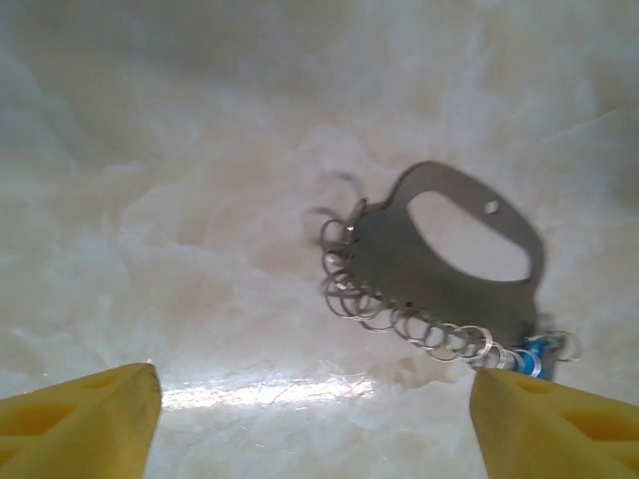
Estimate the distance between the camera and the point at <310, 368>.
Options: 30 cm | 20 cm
20 cm
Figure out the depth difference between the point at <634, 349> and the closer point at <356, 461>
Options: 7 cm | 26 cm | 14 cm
7 cm
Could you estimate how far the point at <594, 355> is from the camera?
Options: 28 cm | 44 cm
28 cm
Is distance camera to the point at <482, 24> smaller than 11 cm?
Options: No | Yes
No
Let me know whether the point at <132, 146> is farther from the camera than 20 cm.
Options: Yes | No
No
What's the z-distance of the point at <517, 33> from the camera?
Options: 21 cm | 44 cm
21 cm
